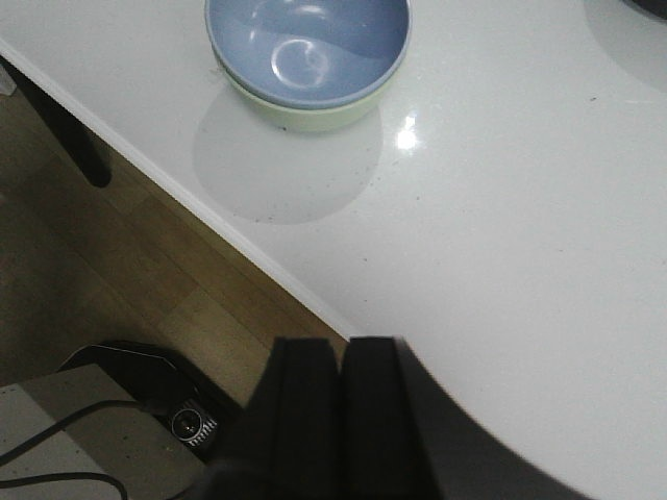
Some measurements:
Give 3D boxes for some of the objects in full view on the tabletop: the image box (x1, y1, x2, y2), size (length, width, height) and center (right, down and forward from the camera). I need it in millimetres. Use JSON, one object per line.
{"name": "light green bowl", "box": [221, 65, 395, 132], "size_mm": [106, 29, 54], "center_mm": [-16, -91, 359]}

